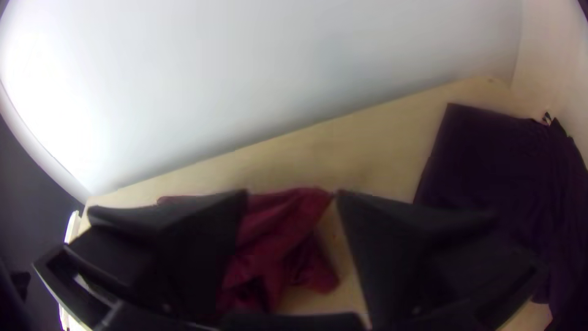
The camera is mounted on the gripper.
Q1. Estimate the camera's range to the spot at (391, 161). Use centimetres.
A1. 20.9 centimetres from the camera.

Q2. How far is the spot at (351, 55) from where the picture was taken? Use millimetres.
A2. It's roughly 329 millimetres from the lens.

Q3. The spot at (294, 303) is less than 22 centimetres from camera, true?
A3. Yes.

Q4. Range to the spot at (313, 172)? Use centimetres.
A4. The spot at (313, 172) sits about 23.8 centimetres away.

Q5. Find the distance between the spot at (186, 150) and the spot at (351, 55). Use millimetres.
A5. Somewhere around 432 millimetres.

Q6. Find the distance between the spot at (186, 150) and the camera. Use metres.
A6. Roughly 0.479 metres from the viewpoint.

